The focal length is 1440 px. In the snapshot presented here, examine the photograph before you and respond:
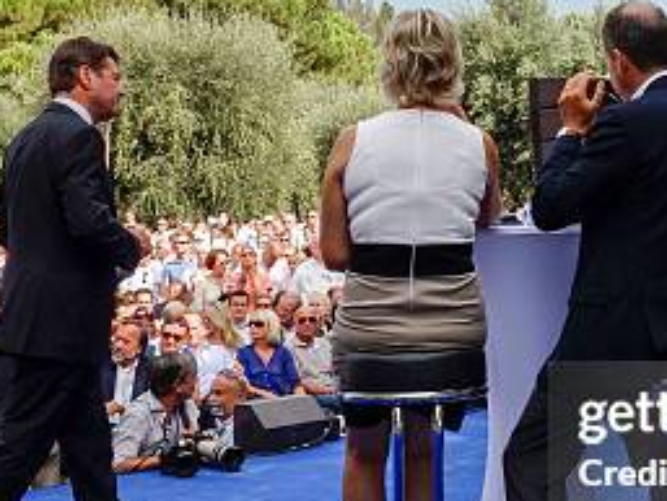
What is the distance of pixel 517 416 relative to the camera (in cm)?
404

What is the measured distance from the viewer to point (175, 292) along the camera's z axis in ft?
41.4

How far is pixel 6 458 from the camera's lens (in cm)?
457

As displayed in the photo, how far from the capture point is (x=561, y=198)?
3.51 metres

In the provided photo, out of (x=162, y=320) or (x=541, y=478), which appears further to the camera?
(x=162, y=320)

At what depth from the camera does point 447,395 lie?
3.57 meters

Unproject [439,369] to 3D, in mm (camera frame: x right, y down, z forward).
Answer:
(268, 300, 3606)

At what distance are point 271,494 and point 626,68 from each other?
3.64 m

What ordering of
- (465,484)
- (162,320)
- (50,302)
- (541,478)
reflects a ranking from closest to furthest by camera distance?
(541,478), (50,302), (465,484), (162,320)

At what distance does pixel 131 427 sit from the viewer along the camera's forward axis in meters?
7.68

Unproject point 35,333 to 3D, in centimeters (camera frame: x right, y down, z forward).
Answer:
(-94, 26, 457)

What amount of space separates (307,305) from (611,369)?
25.4 ft

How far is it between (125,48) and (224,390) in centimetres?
2080

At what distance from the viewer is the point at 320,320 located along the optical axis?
11.0 metres

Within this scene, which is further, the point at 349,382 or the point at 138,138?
the point at 138,138

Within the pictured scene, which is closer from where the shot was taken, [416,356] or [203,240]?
[416,356]

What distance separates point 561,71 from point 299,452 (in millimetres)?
20969

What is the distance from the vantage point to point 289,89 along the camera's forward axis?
2964 centimetres

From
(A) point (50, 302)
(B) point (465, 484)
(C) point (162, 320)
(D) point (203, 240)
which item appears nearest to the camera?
(A) point (50, 302)

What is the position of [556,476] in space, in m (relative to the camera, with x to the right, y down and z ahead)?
(0.56, 0.57, 3.61)

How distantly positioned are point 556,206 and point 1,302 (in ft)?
6.52

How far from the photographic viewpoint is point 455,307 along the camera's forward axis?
3681 millimetres

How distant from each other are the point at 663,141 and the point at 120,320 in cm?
647
